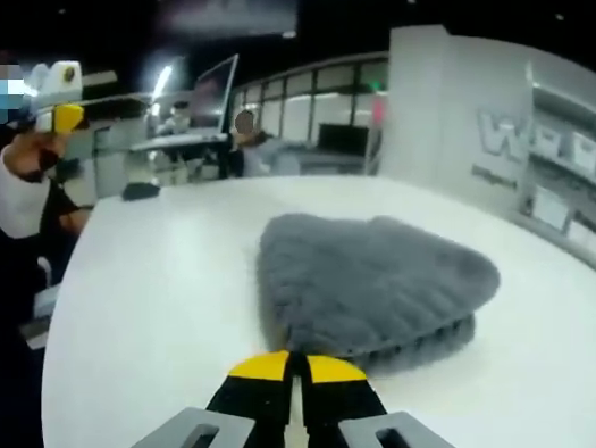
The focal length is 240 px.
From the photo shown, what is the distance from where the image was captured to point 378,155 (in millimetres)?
2737

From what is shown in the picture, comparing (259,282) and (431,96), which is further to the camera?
(431,96)

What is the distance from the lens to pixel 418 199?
0.739m

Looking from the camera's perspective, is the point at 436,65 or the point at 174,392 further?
the point at 436,65

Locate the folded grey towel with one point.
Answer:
(371, 284)

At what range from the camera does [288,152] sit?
2.327 metres

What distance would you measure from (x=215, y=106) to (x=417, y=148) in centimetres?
238.7

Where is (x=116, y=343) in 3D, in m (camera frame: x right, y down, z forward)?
(-0.133, 0.085, 0.123)

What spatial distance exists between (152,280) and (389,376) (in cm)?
22.7

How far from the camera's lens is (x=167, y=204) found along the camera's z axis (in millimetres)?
438

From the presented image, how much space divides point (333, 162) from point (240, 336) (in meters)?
2.571

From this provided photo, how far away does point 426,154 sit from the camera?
2.293 meters

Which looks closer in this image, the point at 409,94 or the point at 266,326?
the point at 266,326

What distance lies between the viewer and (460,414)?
3.67 inches

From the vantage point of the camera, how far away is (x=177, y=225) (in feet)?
1.111

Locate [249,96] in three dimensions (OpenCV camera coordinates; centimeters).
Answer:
(-123.3, -336.3, 559.0)

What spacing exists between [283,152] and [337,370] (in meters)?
2.383

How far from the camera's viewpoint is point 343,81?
3724mm
